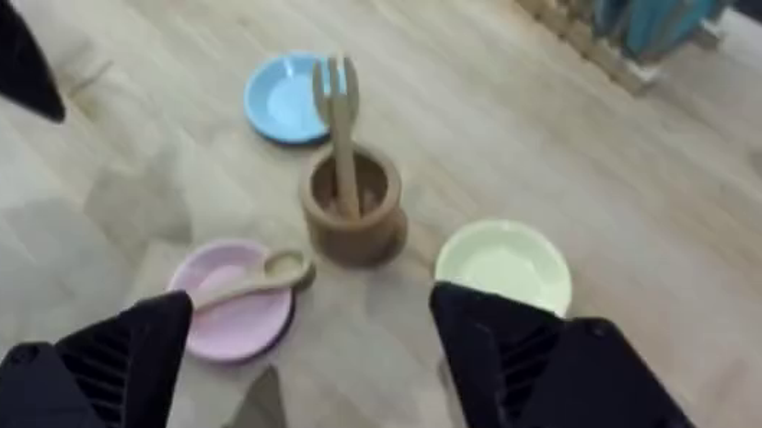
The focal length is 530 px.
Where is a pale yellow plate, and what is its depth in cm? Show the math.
Position in the image: (503, 267)
Edge pixels: (446, 242), (571, 278)
Apparent size = sqrt((571 - 446)^2 + (278 - 242)^2) = 130 px
True size ≈ 7.5 cm
Depth = focal length * true size / apparent size = 530 * 7.5 / 130 = 30.6 cm
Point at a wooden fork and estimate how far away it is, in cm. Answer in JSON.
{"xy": [340, 121], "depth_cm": 29.2}
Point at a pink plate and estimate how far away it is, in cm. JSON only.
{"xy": [222, 317], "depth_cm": 32.8}
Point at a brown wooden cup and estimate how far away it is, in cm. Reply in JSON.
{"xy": [355, 211], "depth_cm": 31.9}
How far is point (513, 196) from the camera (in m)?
0.349
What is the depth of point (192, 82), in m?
0.408
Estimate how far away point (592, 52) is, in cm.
37.9
